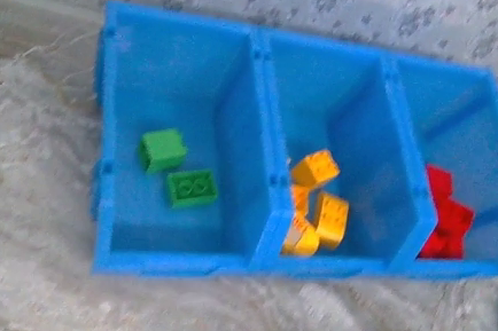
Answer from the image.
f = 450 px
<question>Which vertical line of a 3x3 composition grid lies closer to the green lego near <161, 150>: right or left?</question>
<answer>left</answer>
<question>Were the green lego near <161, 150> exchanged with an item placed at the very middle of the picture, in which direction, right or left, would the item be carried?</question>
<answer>left</answer>
